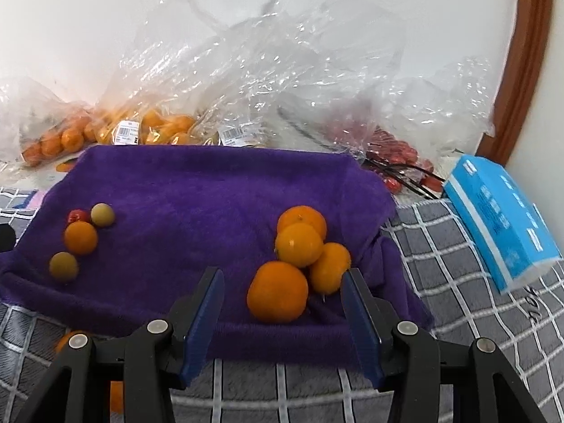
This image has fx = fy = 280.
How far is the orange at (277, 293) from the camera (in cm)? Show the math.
Real size ≈ 3.9 cm
Edges: (252, 281), (305, 307)
Size in pixels = √((305 - 252)² + (307 - 281)²) = 59 px
Distance from the camera = focal length × real size / size in pixels = 280 × 3.9 / 59 = 18.5 cm
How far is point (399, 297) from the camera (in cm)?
17.6
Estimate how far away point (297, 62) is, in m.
0.27
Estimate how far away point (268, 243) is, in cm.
24.1
